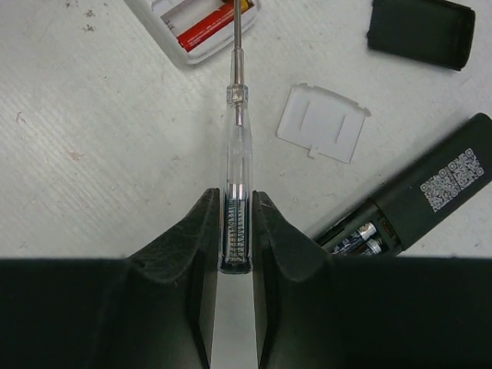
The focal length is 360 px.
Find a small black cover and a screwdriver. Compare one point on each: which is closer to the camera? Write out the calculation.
Small black cover: pixel (416, 26), depth ≈ 21.6 cm
Screwdriver: pixel (237, 196), depth ≈ 13.4 cm
Comparison: 13.4 < 21.6
Closer: screwdriver
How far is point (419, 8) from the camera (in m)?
0.22
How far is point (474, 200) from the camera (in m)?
0.23
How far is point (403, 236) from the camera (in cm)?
20.7
